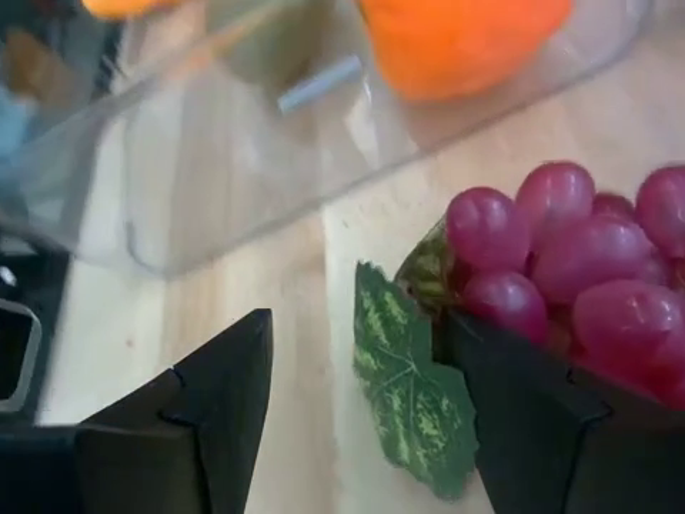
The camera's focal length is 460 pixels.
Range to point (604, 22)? About 16.3 cm
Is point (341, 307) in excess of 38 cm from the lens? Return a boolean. False
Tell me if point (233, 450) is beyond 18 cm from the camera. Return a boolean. False
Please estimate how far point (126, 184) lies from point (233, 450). About 20.2 cm
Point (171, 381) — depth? About 6.9 cm
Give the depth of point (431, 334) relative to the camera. About 10.7 cm
